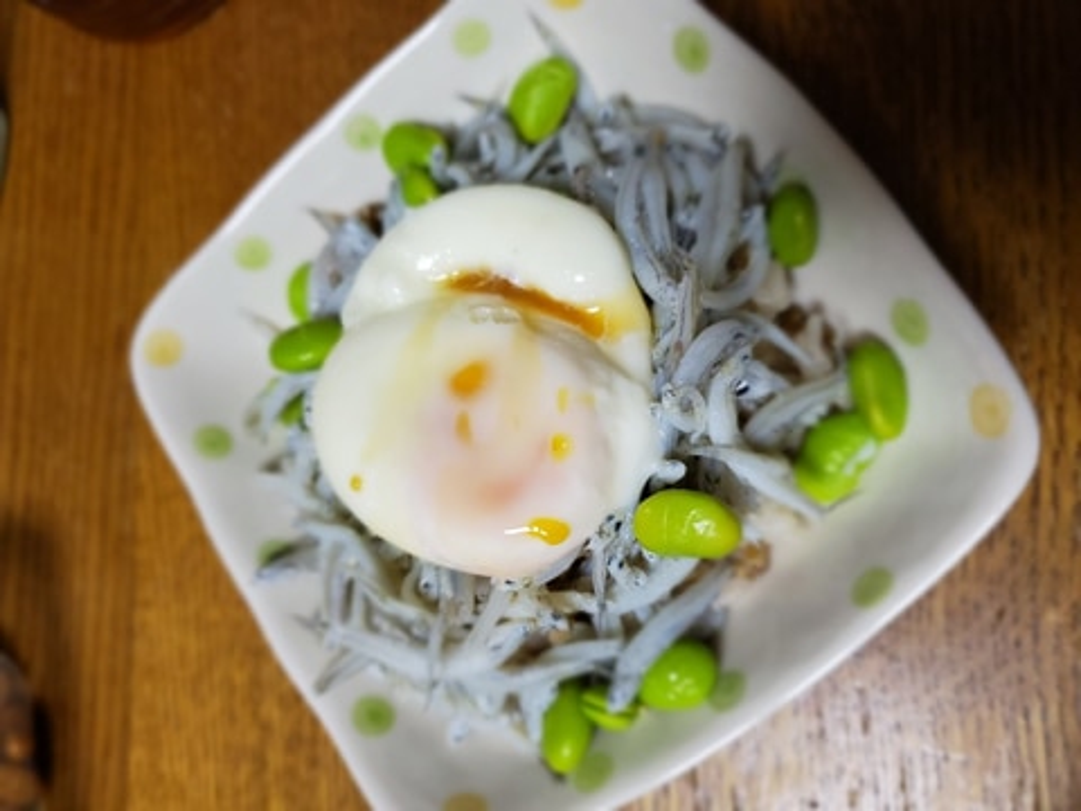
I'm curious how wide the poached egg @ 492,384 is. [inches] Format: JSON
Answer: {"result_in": 2.6}
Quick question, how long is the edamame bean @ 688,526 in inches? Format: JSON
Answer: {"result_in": 0.7}
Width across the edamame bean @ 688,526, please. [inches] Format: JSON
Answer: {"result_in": 0.4}
